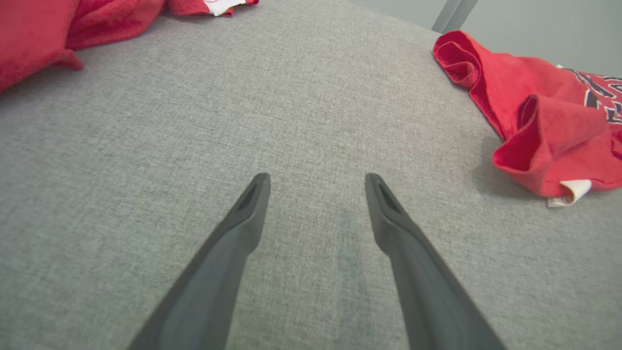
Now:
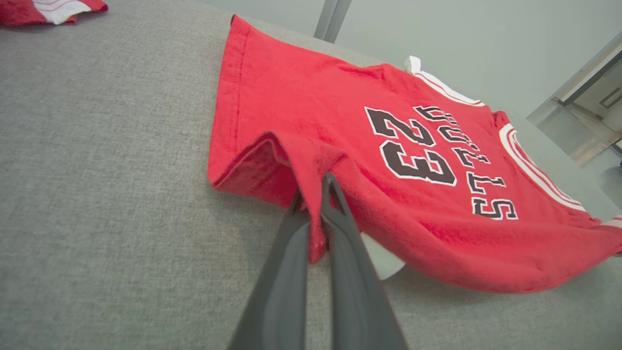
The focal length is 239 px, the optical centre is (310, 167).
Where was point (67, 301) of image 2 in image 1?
[235, 330]
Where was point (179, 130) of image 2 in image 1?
[336, 141]
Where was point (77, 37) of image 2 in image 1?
[234, 29]
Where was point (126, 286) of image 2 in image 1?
[292, 323]
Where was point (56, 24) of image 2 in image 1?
[215, 16]
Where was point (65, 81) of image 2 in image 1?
[228, 76]
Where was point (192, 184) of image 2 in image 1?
[353, 210]
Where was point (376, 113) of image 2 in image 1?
hidden
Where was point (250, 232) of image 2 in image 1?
hidden
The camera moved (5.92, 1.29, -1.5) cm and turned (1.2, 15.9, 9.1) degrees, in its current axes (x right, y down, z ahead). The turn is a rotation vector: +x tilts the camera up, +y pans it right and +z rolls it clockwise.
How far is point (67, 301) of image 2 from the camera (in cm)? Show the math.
In image 1: (235, 330)
Lens distortion: too large to triangulate
Depth ≈ 9.1 cm
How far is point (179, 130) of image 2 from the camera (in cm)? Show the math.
In image 1: (336, 141)
Lens distortion: small
With the camera's turn undone = (336, 141) rotated by (-1.2, -15.9, -9.1) degrees = (265, 147)
Parallax in x = 265 − 179 = 86 px
Pixels from centre = 265 − 310 = -45 px
Depth = (focal length × move right − pixels from centre × move ahead) / parallax = (239 × 5.92 − (-45) × (-1.5)) / 86 = (1414.88 − 67.5) / 86 = 1347.38 / 86 = 15.7 cm
